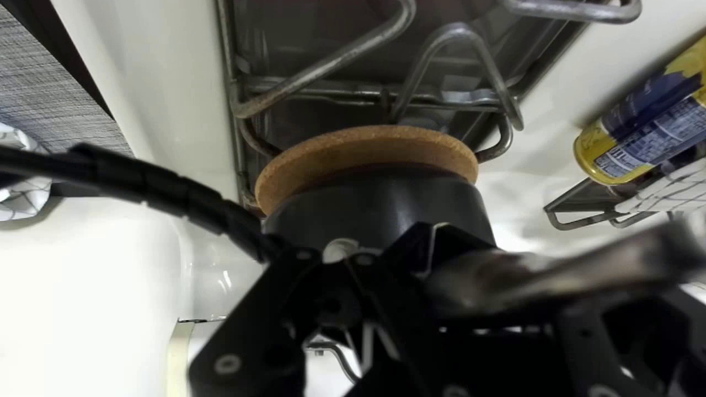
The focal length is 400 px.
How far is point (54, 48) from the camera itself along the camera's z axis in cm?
43.6

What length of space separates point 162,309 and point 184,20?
60.7 cm

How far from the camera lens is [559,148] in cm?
38.6

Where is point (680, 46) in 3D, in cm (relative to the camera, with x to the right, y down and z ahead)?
(21.9, -10.3, 27.2)

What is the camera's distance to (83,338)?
661 millimetres

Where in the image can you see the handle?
(607, 271)

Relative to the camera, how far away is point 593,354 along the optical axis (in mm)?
84

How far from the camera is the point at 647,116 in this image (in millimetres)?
290

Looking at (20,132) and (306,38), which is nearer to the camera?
(306,38)

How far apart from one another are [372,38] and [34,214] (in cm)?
77.8

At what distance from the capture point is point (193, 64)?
0.249 m

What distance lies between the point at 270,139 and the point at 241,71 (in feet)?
0.255

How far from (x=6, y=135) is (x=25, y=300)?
287 mm

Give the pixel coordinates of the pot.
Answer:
(380, 204)

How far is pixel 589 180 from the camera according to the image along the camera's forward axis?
0.455 meters

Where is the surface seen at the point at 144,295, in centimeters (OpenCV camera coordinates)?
(-36.6, 16.7, 70.3)

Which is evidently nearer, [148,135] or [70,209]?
[148,135]

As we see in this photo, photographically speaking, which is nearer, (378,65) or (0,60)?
(378,65)

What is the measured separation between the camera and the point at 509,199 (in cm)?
49.2
